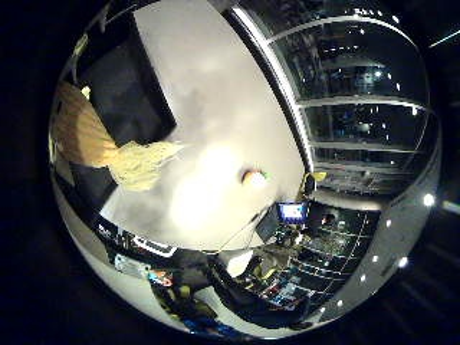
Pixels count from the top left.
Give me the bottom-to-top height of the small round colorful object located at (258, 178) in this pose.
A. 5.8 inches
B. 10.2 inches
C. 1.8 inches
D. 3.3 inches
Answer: D. 3.3 inches
